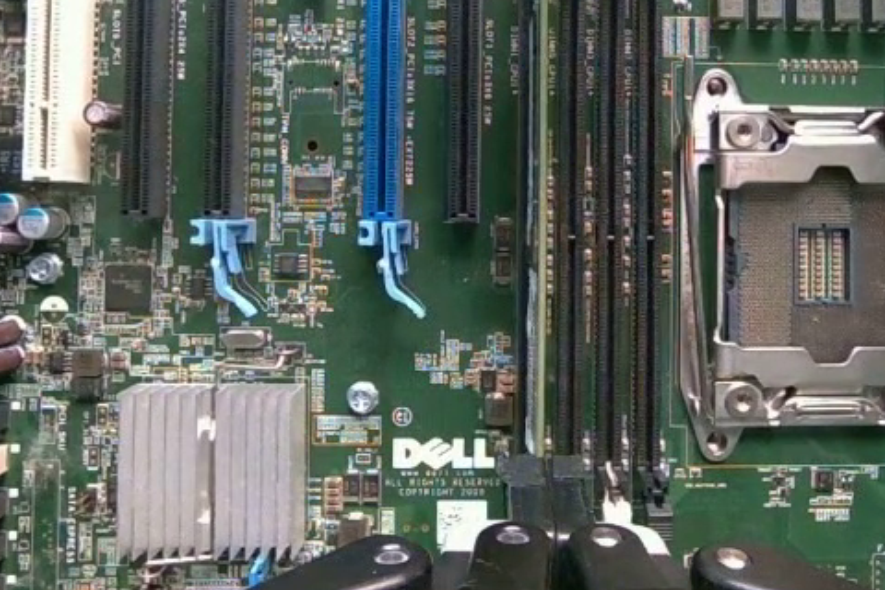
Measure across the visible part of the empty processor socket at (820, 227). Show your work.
Actual size ≈ 8.4 cm
Edge pixels: (820, 108), (822, 425)
Size in the image = √((822 − 820)² + (425 − 108)²) = 317 px
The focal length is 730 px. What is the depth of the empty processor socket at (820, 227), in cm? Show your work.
Depth = focal length × actual size ÷ size in the image = 730 × 8.4 ÷ 317 = 19.3 cm
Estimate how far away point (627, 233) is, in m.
0.192
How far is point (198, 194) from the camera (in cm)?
19.1
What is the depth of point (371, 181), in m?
0.184
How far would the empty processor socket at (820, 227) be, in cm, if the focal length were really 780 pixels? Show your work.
Depth = focal length × actual size ÷ size in the image = 780 × 8.4 ÷ 317 = 20.7 cm
